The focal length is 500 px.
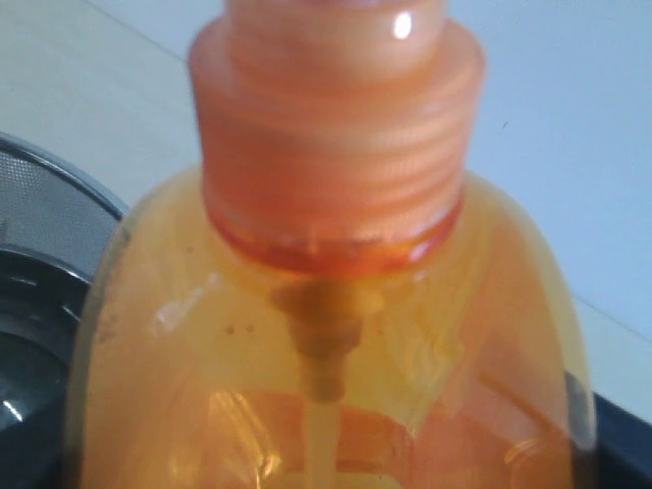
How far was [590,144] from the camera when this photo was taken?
339 millimetres

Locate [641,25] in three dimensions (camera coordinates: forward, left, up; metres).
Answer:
(0.286, -0.179, 0.112)

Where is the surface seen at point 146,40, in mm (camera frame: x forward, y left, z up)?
(417, 147, 151)

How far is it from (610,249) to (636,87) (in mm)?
127

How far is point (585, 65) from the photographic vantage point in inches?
12.31

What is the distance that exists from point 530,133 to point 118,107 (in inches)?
11.51

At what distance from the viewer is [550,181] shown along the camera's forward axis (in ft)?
1.208

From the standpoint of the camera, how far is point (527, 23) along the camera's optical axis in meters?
0.318

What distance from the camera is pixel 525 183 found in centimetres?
37.8

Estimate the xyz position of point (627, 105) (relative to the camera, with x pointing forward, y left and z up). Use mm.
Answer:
(314, -187, 73)

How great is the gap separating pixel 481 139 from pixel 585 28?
9.8 centimetres

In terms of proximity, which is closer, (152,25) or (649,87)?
(649,87)

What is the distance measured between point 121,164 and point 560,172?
0.304 meters

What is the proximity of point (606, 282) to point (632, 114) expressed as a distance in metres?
0.140

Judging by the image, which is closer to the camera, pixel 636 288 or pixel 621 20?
pixel 621 20

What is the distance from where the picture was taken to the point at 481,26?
332 millimetres

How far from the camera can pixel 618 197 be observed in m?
0.351

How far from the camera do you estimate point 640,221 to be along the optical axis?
13.96 inches

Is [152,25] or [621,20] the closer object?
[621,20]

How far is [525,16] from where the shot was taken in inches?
12.47
